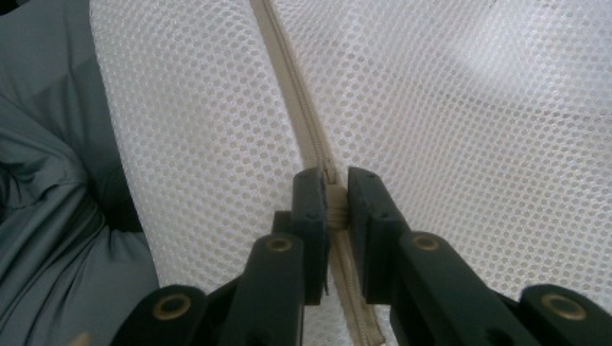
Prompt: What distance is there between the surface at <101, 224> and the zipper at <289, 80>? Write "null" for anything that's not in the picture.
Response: Between the surface at <101, 224> and the zipper at <289, 80>, the distance is 261mm.

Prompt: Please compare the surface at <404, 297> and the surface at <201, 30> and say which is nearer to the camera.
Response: Between the surface at <404, 297> and the surface at <201, 30>, the one that comes first in depth is the surface at <404, 297>.

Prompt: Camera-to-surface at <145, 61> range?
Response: In this image, the depth of the surface at <145, 61> is roughly 113mm.

